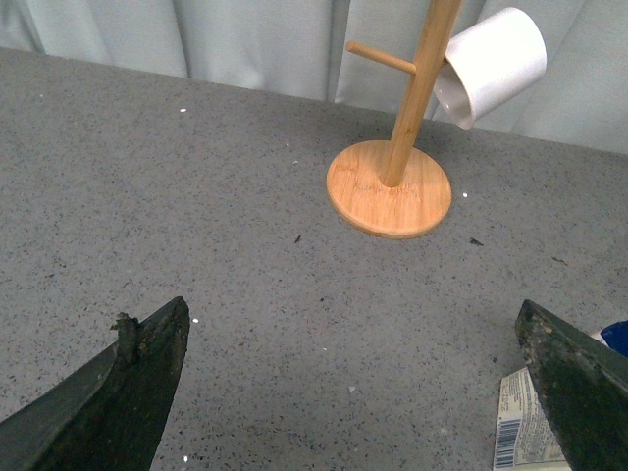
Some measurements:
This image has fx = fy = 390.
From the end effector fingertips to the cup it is 0.28 meters.
